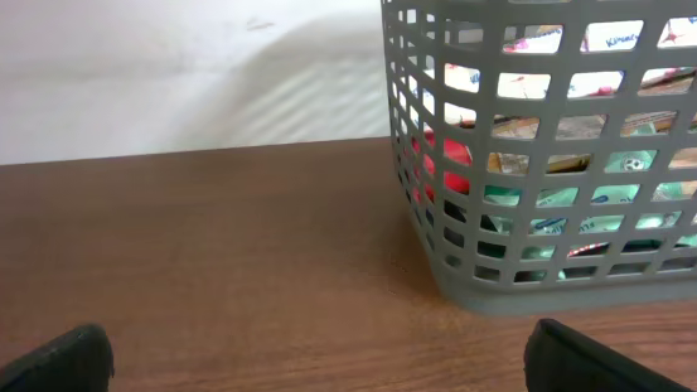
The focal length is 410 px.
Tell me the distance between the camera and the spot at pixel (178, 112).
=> ~578 millimeters
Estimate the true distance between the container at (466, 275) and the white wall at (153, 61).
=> ~485 millimeters
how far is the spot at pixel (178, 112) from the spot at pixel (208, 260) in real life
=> ~284 millimeters
